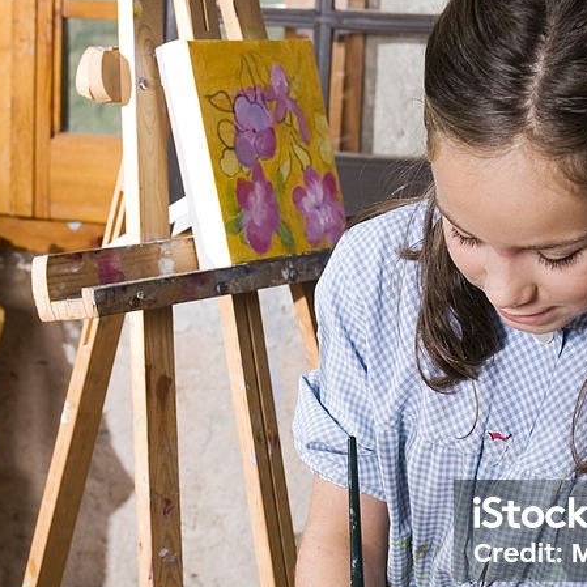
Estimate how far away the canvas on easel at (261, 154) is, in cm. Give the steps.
Endpoints: (226, 39), (271, 258)
Actual size ≈ 33.0 cm
Apparent size = √((271 - 226)² + (258 - 39)²) = 224 px
Focal length ≈ 1380 px
Distance from the camera = focal length × actual size / apparent size = 1380 × 33.0 / 224 = 203.3 cm
